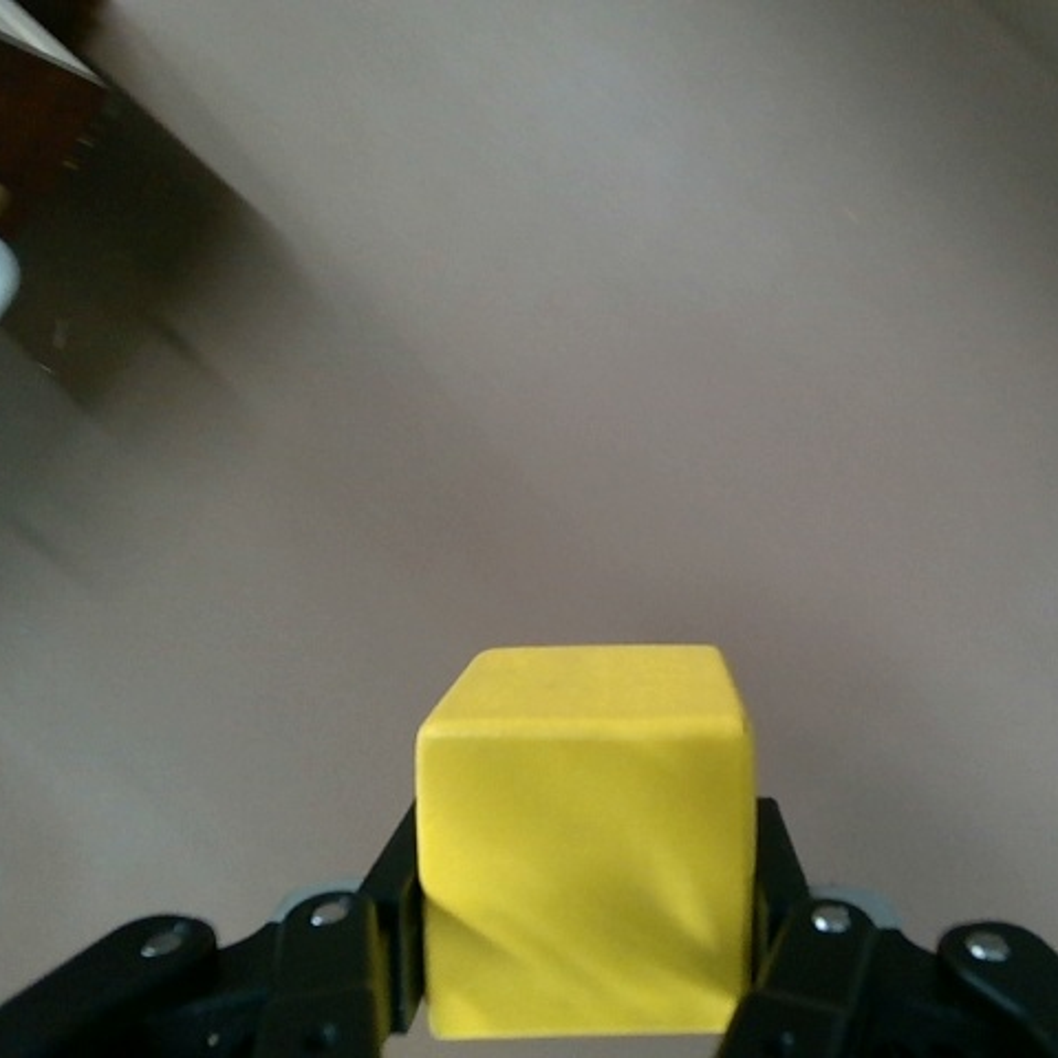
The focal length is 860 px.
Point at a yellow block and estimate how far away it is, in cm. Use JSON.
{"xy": [589, 794], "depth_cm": 12.3}
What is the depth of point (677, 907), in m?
0.12
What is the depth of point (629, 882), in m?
0.12
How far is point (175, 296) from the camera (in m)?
0.52
